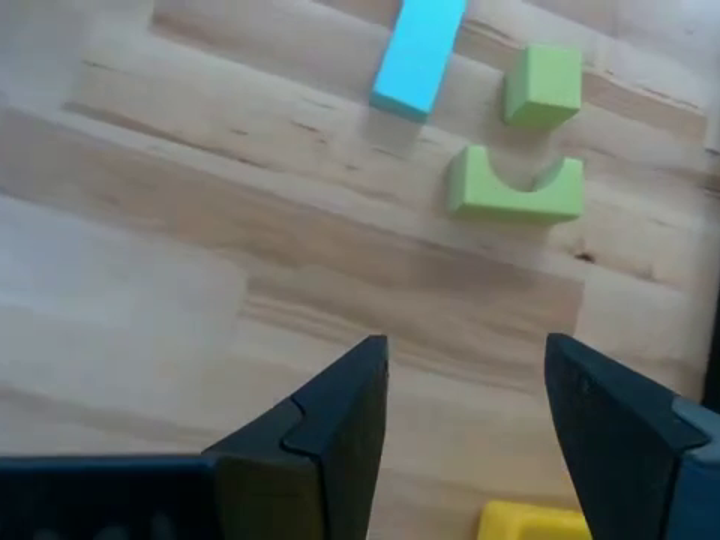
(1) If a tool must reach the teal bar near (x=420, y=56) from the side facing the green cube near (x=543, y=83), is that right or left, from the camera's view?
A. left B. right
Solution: B
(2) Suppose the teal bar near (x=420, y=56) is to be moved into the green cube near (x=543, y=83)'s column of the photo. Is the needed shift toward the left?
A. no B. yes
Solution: A
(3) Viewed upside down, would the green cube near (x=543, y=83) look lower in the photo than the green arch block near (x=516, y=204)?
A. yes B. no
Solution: A
